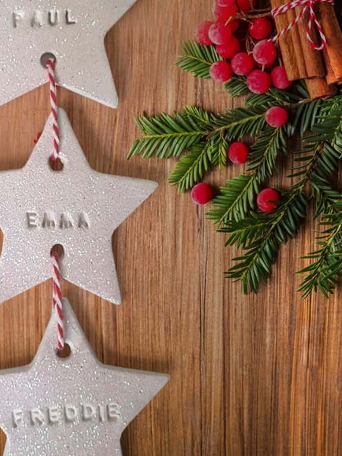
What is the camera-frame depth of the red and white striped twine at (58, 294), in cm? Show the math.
Edge pixels: (54, 248), (61, 352)
Physical size across the line of sight: about 3.9 cm
Apparent size = sqrt((61 - 54)^2 + (352 - 248)^2) = 104 px
Focal length: about 980 px
Depth = focal length * physical size / apparent size = 980 * 3.9 / 104 = 36.8 cm
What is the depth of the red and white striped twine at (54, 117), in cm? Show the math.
Edge pixels: (51, 57), (56, 162)
Physical size across the line of sight: about 3.9 cm
Apparent size = sqrt((56 - 51)^2 + (162 - 57)^2) = 105 px
Depth = focal length * physical size / apparent size = 980 * 3.9 / 105 = 36.4 cm
